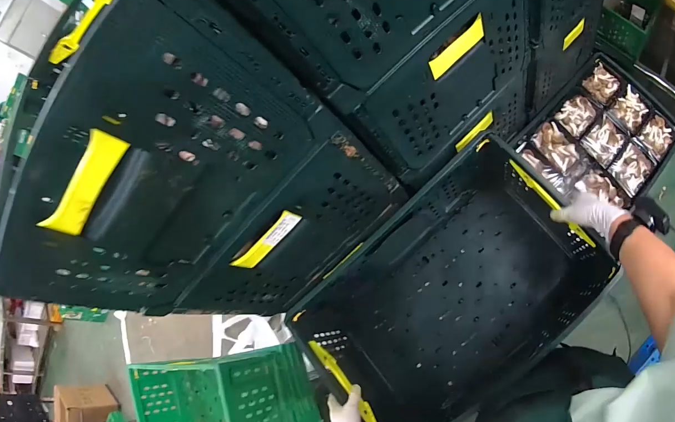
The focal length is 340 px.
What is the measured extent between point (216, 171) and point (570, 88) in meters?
1.03

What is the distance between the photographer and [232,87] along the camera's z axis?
0.915 ft

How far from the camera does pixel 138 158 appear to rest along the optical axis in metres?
0.28

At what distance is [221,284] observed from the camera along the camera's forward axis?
1.671 ft

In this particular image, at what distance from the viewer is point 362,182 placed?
535 mm

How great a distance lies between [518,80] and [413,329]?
685 millimetres

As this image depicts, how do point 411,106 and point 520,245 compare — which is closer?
point 411,106

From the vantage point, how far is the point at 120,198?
0.29 meters

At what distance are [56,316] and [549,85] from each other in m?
4.51

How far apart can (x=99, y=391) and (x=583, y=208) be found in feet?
11.45

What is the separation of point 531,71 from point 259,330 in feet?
5.03

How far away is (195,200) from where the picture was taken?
0.35 m

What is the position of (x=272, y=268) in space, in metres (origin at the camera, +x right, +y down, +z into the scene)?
(-0.109, 0.096, 0.562)

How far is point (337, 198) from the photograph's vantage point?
523 millimetres

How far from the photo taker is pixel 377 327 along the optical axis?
0.91 m

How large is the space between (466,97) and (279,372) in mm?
716

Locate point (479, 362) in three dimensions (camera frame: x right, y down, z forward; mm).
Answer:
(374, 400, 787)

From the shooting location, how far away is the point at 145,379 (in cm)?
76.4

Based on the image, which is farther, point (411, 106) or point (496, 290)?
point (496, 290)

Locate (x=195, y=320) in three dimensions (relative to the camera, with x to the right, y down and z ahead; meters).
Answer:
(-0.839, 0.644, 1.819)
